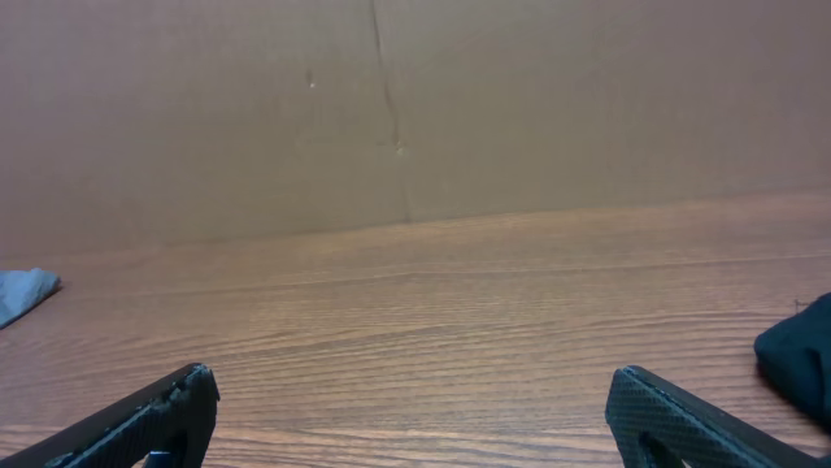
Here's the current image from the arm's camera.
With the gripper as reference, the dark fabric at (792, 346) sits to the right.
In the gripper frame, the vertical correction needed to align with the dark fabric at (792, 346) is 4.6 inches down.
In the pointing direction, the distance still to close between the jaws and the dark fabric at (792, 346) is 6.1 inches.
